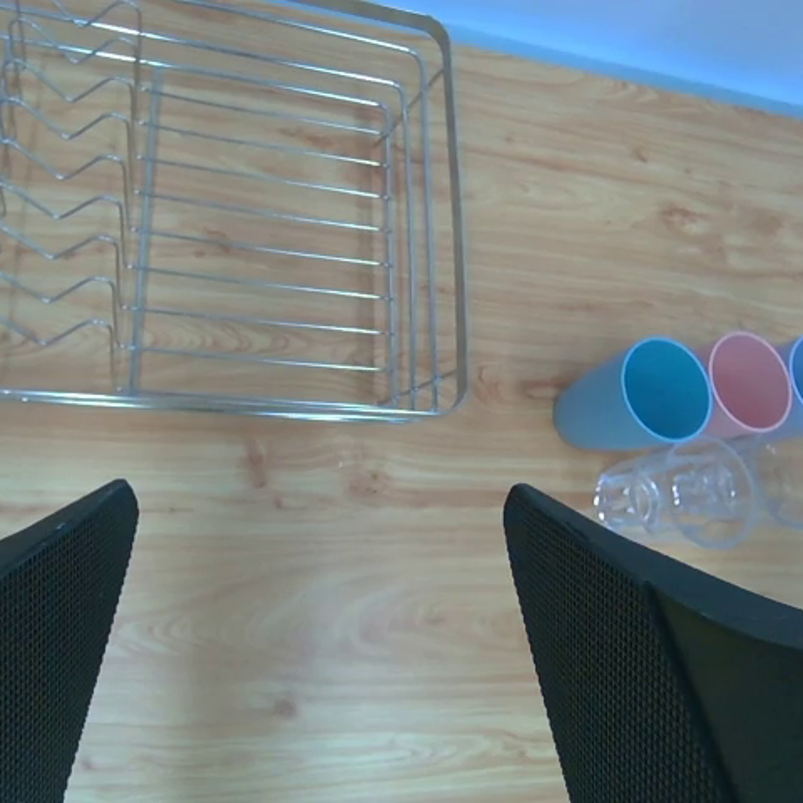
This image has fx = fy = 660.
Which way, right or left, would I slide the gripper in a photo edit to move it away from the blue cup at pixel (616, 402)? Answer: Left.
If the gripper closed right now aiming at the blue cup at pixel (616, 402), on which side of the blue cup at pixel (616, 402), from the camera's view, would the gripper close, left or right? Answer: Left.
